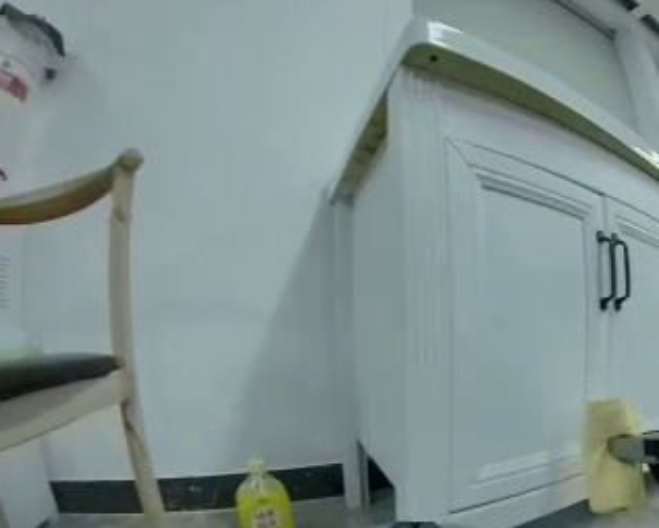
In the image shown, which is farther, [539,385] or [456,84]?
[456,84]

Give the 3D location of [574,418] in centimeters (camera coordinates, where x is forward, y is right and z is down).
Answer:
(31.5, 34.3, 20.2)

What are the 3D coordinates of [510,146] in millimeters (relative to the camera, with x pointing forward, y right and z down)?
(377, 223, -167)

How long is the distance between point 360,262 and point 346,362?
0.260m

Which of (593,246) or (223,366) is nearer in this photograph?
(593,246)

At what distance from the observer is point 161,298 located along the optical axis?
0.768 meters

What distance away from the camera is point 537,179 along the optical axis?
14.78 inches

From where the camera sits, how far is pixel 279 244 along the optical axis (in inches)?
32.41

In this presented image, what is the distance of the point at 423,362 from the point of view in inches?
11.91

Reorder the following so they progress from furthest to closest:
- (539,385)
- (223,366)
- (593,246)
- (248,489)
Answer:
1. (223,366)
2. (248,489)
3. (593,246)
4. (539,385)

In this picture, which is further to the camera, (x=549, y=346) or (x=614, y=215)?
(x=614, y=215)

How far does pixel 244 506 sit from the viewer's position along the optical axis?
47.2cm

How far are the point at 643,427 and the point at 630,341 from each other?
0.585 feet

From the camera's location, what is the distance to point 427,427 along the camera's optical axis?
11.32 inches

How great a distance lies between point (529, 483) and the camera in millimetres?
284

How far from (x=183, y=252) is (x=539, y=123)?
776mm

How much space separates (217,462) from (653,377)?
997 millimetres

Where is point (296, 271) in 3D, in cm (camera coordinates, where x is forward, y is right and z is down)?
(81.1, -8.2, 1.7)

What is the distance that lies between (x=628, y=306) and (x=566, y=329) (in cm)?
17.1

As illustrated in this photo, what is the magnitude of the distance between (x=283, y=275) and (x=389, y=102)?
498mm

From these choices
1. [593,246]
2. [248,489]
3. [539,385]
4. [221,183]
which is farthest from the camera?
[221,183]

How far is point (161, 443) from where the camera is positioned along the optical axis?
0.688 metres

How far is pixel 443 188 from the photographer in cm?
34.7
